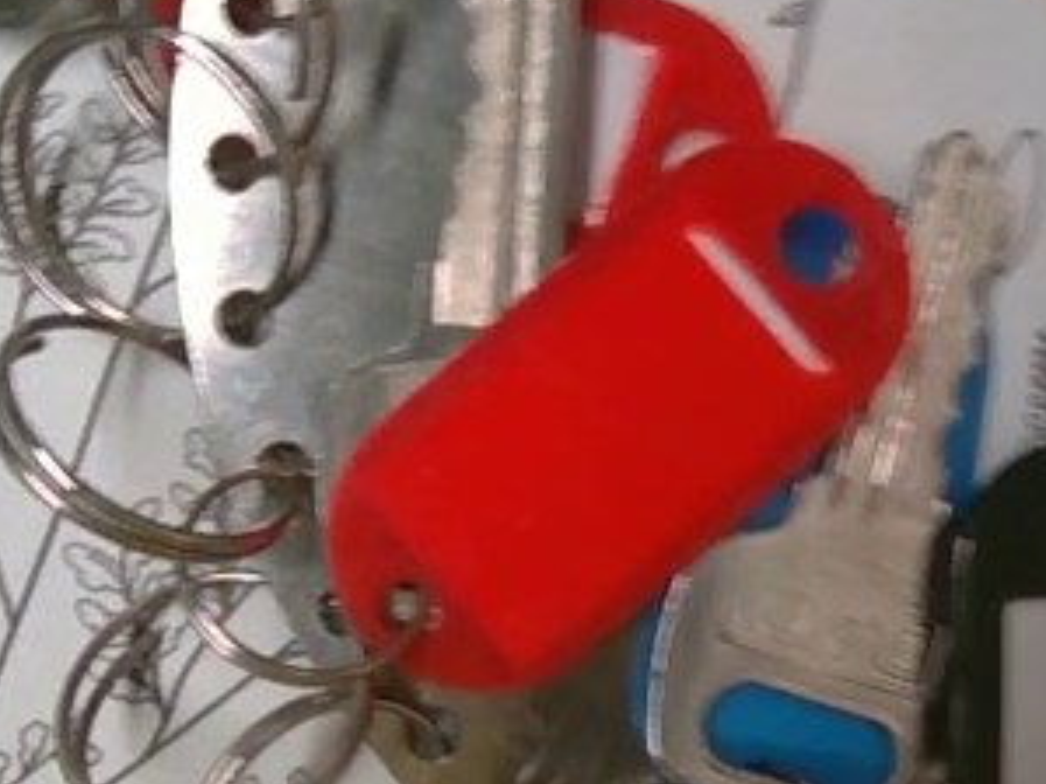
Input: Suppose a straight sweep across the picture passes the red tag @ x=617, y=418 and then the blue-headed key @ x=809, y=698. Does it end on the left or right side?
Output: right
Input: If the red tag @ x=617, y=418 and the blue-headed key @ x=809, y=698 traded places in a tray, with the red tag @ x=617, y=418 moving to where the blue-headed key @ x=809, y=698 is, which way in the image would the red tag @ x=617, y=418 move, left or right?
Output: right
